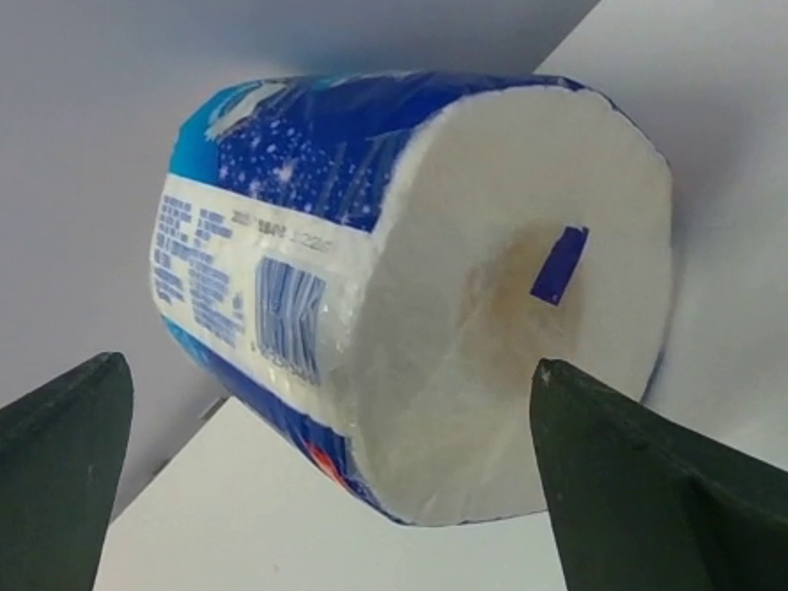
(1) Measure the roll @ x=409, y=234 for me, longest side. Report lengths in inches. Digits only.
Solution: 5.4
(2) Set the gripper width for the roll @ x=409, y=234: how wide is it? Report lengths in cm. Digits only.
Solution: 9.4
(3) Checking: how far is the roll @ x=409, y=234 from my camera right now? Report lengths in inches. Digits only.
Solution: 5.6
